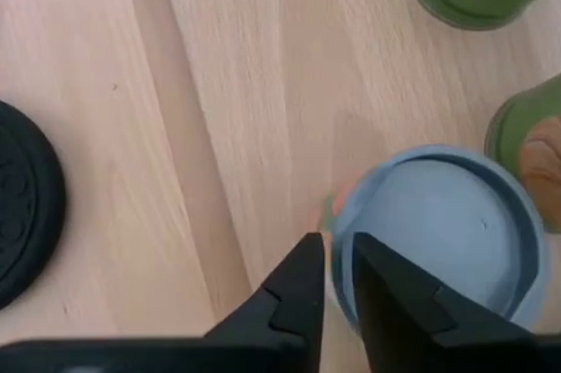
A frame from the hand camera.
How far should the end effector advance along its axis to be level with the pale-blue-topped can at [437, 232]? Tell me briefly.

About 1.3 centimetres along the axis.

Seen from my wrist camera, is the pale-blue-topped can at [437, 232] above or below my line, and how far? Tell me briefly.

It's 0.1 centimetres up.

In order to align with the pale-blue-topped can at [437, 232], should the arm translate left or right? Tell me briefly.

Confirmed: right.

